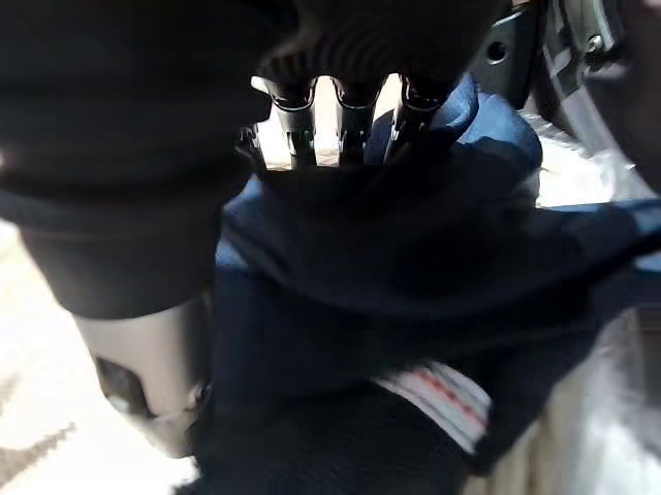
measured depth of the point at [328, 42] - 64 millimeters
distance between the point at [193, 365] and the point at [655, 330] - 160 millimeters
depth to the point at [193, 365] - 78 millimeters
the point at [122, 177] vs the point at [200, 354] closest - the point at [122, 177]
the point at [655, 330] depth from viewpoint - 119 millimeters
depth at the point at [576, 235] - 134 millimeters
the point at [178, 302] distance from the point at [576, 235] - 153 millimeters
